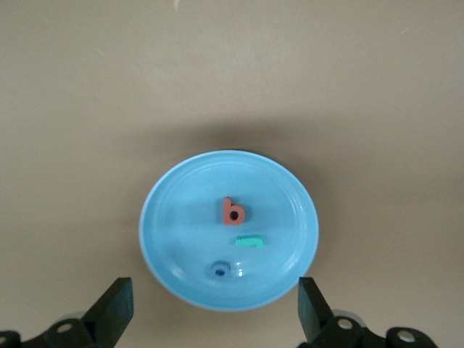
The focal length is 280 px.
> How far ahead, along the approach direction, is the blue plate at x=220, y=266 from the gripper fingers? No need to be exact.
169 mm
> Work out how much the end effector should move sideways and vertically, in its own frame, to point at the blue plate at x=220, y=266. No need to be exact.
left 7 mm and down 60 mm
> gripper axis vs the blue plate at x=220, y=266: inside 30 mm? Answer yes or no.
no
